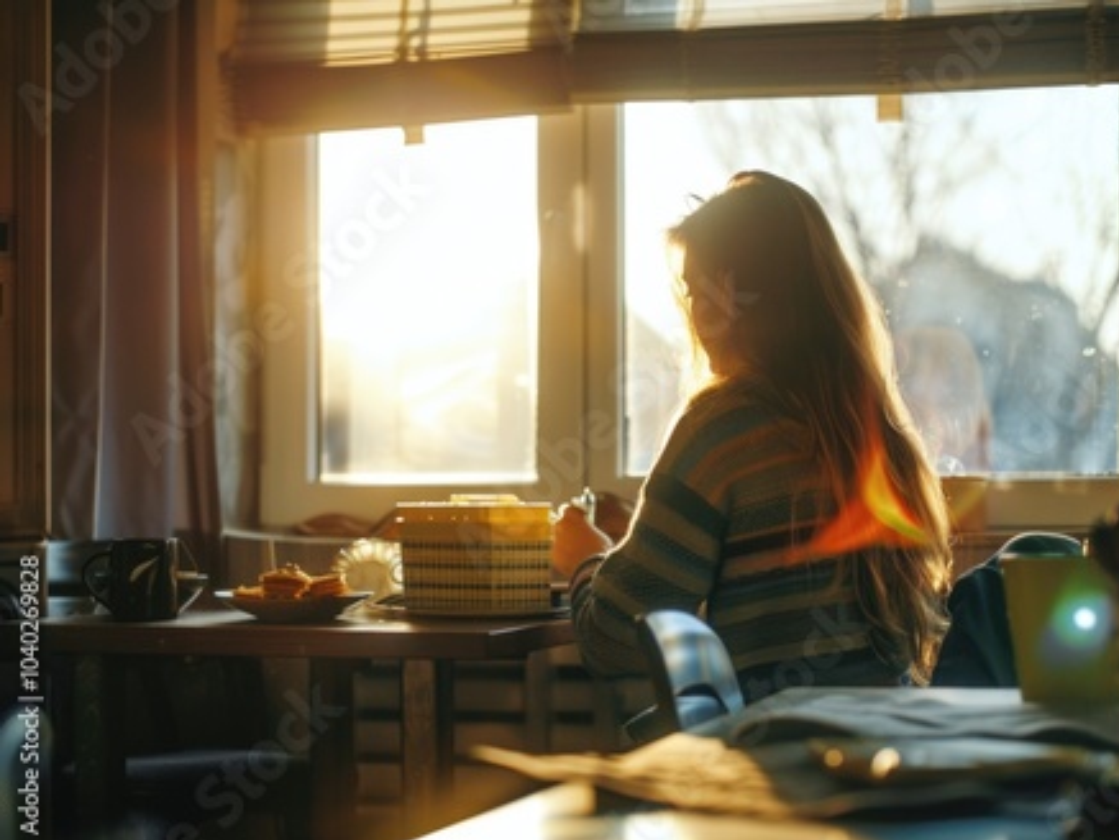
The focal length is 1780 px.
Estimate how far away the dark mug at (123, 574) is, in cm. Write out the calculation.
Edges: (81, 579), (177, 579)
Actual size ~ 12.4 cm
Size in the image = 177 - 81 = 96 px
Depth = focal length * actual size / size in the image = 1780 * 12.4 / 96 = 229.9 cm
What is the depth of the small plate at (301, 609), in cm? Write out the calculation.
Edges: (215, 595), (368, 598)
Actual size ~ 19.2 cm
Size in the image = sqrt((368 - 215)**2 + (598 - 595)**2) = 153 px
Depth = focal length * actual size / size in the image = 1780 * 19.2 / 153 = 223.4 cm
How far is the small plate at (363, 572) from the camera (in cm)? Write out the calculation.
Edges: (332, 568), (402, 568)
Actual size ~ 10.5 cm
Size in the image = 402 - 332 = 70 px
Depth = focal length * actual size / size in the image = 1780 * 10.5 / 70 = 267.0 cm
